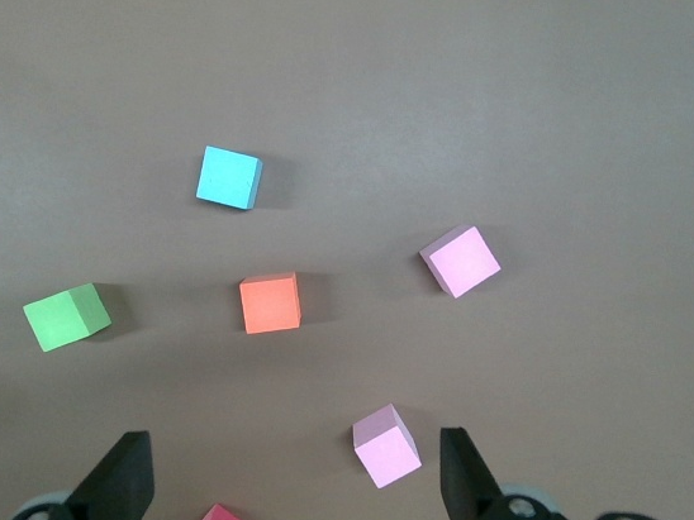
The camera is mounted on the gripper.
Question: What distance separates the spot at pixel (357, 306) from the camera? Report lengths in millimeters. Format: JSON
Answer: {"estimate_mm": 625}

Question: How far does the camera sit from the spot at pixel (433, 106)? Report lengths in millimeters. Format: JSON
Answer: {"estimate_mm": 599}

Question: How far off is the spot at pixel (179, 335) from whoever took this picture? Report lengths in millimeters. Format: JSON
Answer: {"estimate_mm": 622}

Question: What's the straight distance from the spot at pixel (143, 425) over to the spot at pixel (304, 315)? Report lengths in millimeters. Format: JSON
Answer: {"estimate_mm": 259}

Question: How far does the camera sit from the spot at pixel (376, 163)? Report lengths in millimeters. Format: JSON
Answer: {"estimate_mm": 605}

